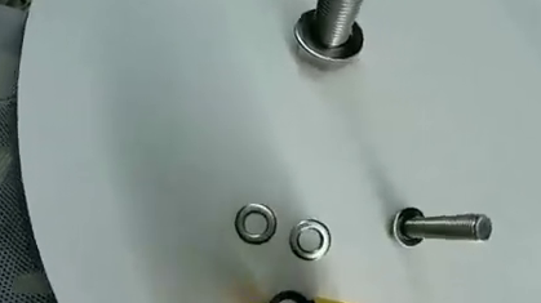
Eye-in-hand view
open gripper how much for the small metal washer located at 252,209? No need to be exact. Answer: 2 cm
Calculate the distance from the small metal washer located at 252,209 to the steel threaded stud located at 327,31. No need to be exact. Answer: 9 cm
